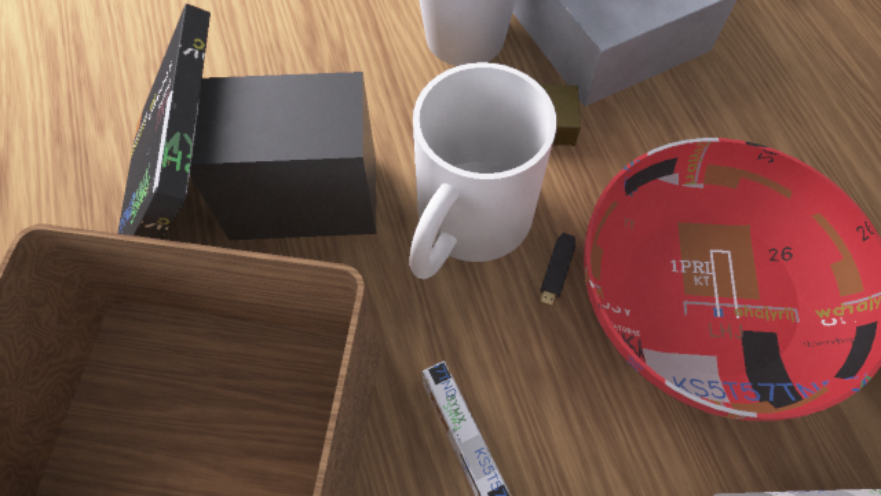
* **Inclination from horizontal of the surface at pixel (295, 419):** 0 degrees
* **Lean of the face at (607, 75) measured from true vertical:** 0 degrees
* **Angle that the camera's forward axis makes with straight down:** 26 degrees
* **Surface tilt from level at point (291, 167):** 89 degrees
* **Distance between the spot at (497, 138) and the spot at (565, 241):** 7.2cm
